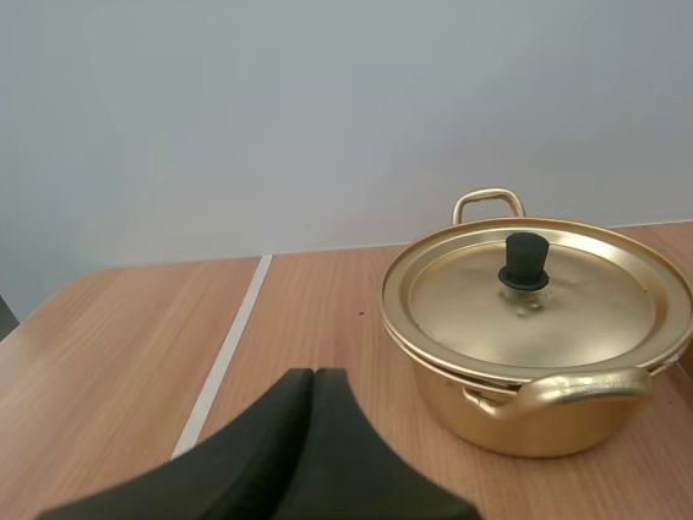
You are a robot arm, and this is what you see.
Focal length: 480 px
Input: depth from camera for the spot at (445, 387)
Give it in cm. Round it. Tell me briefly.
Output: The depth at the spot at (445, 387) is 24 centimetres.
Input: Say whether the spot at (162, 357) sits closer to the lens than the spot at (315, 231) does. Answer yes or no.
Output: Yes.
Input: When you look at this picture and think about how far things are from the camera, which would you say is nearer, the spot at (551, 368) or the spot at (151, 465)? Use a full sentence.
Output: Of the spot at (551, 368) and the spot at (151, 465), the shallower in depth is the spot at (551, 368).
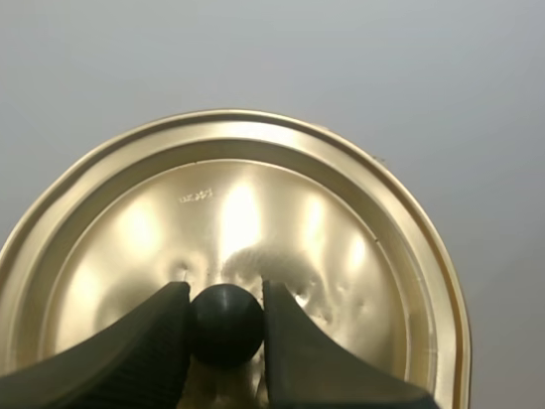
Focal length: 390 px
Input: depth from camera for the spot at (410, 127)
Give it in cm. Round it. Tell me briefly.
Output: The depth at the spot at (410, 127) is 38 centimetres.
Input: Say whether the spot at (517, 2) sits closer to the lens than the spot at (521, 394) does. Answer yes or no.
Output: Yes.
Input: When you look at this picture and think about how far things are from the camera, which would you say is nearer, the spot at (262, 8) or the spot at (536, 205)? Use a full sentence.
Output: Of the spot at (262, 8) and the spot at (536, 205), the shallower in depth is the spot at (262, 8).
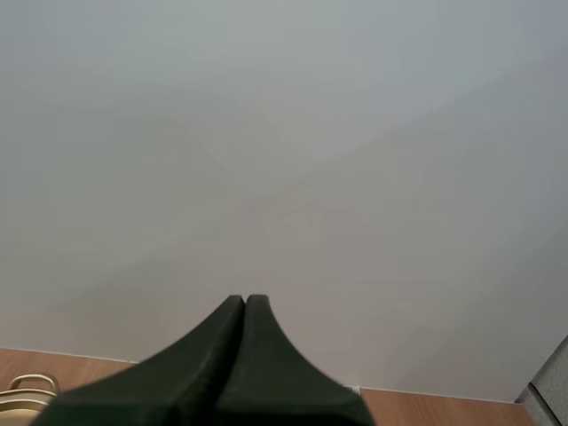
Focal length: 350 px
Input: depth from camera for the spot at (311, 108)
Give it in cm. Round it. Tell me briefly.
Output: The depth at the spot at (311, 108) is 32 centimetres.
Input: Say whether the spot at (109, 165) sits closer to the lens than the spot at (302, 316) does. Answer yes or no.
Output: Yes.
Input: When you look at this picture and think about how far things are from the camera, which would you say is nearer, the spot at (107, 139) or the spot at (478, 368)? Use a full sentence.
Output: Of the spot at (107, 139) and the spot at (478, 368), the shallower in depth is the spot at (107, 139).
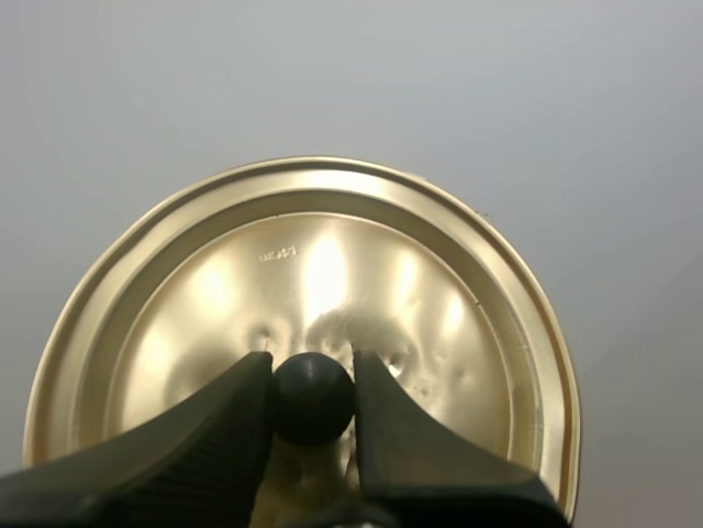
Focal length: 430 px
Input: depth from camera for the spot at (547, 194)
Give it in cm. Round it. Tell me briefly.
Output: The depth at the spot at (547, 194) is 38 centimetres.
Input: Say whether the spot at (270, 91) sits closer to the lens than the spot at (578, 344) does. Answer yes or no.
Output: Yes.
Input: When you look at this picture and think about how far things are from the camera, which would you say is nearer, the spot at (605, 342) or the spot at (112, 221)? Use a full sentence.
Output: Of the spot at (605, 342) and the spot at (112, 221), the shallower in depth is the spot at (112, 221).
